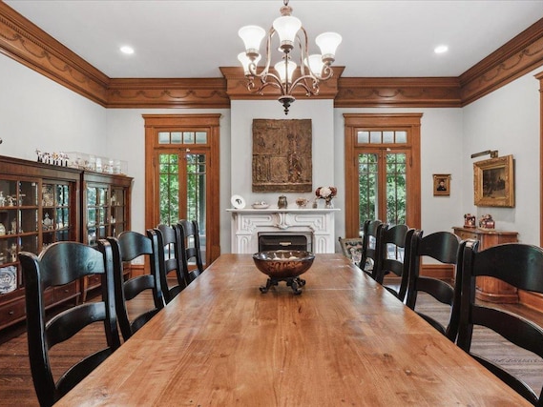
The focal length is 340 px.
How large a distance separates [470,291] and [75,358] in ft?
8.82

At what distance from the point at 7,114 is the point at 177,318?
3.34 metres

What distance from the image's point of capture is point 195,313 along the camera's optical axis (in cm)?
131

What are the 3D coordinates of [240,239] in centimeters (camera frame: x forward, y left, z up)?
(480, 44, -50)

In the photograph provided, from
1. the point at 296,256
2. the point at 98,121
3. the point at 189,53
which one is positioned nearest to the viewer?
the point at 296,256

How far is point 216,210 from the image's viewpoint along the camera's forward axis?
520 cm

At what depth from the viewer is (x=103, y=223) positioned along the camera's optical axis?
178 inches

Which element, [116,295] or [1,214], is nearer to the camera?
[116,295]

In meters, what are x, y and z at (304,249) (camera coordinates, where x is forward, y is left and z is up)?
(4.68, -0.46, -0.62)

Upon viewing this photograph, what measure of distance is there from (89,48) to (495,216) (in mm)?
5418

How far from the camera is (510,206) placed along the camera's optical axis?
4.01 meters

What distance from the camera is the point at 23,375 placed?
2374 mm

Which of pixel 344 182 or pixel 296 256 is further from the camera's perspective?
pixel 344 182

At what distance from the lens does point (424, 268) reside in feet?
16.9

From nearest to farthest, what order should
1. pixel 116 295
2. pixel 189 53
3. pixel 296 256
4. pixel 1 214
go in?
pixel 116 295
pixel 296 256
pixel 1 214
pixel 189 53

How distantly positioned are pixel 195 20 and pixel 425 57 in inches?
113

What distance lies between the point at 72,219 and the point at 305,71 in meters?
3.41

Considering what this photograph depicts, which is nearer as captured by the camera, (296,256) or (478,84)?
(296,256)

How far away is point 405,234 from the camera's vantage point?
80.1 inches

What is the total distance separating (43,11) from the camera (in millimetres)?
3359

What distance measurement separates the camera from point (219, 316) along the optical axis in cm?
126

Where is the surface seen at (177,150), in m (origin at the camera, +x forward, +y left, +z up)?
(5.29, 1.43, 0.81)

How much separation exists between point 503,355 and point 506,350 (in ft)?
0.33
